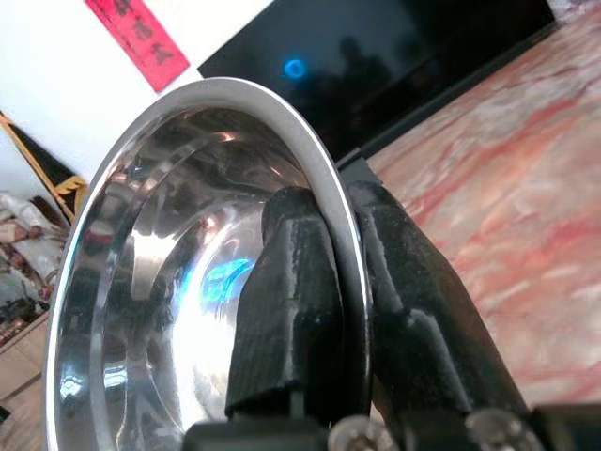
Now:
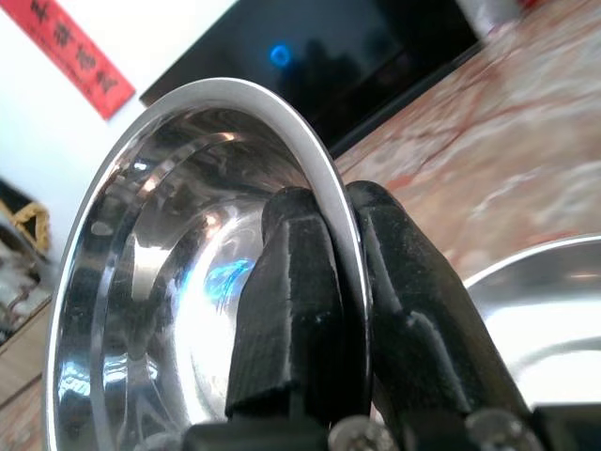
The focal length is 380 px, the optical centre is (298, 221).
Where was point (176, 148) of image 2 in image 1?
moved
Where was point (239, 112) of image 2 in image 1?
on the gripper
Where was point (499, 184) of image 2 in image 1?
out of view
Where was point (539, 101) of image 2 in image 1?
out of view
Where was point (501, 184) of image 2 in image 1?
out of view
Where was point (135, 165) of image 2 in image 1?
moved
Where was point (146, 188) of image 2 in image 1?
moved
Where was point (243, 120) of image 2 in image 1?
on the gripper
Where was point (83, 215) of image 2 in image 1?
moved
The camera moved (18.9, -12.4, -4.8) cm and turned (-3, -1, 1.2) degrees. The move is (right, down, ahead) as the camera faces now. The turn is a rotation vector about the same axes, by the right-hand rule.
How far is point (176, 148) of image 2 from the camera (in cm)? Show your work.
In image 1: it moved, so can't triangulate
Depth by eye ≈ 14.7 cm
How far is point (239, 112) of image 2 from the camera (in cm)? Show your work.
In image 1: it moves with the camera, so can't triangulate
Depth by eye ≈ 10.8 cm
